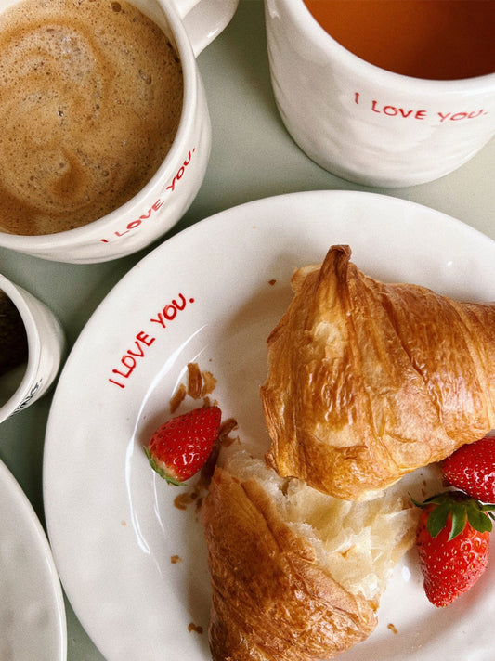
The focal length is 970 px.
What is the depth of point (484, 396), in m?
0.35
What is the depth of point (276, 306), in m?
0.40
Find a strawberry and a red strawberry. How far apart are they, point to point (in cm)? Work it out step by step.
Strawberry: pixel (184, 444), depth ≈ 38.0 cm
Red strawberry: pixel (452, 544), depth ≈ 37.5 cm
Difference in the image plane ≈ 11.1 cm
Depth difference = 38.0 - 37.5 = 0.5 cm
Total distance = √(difference in the image plane² + depth difference²) = √(11.1² + 0.5²) = 11.1 cm
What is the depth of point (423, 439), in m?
0.35
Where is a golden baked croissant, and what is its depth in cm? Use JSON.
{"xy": [374, 378], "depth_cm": 34.7}
